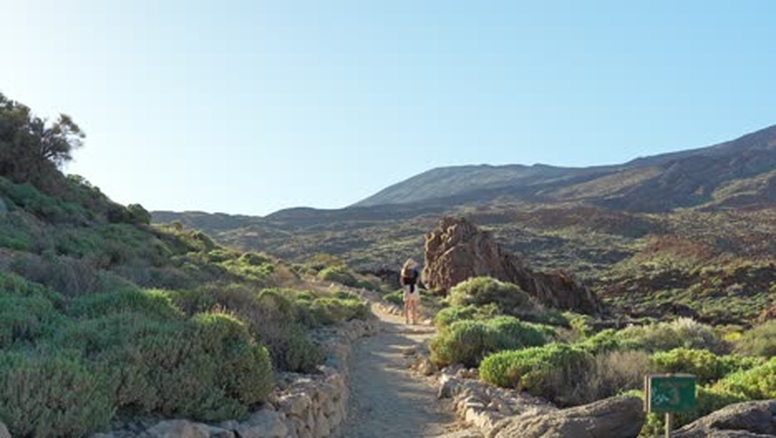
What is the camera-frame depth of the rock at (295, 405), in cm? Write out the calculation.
Opposite edges: (278, 402), (311, 402)
True size across the line of sight ≈ 34.3 cm
Apparent size = 311 - 278 = 33 px
Focal length ≈ 770 px
Distance from the camera = focal length * true size / apparent size = 770 * 34.3 / 33 = 800.3 cm
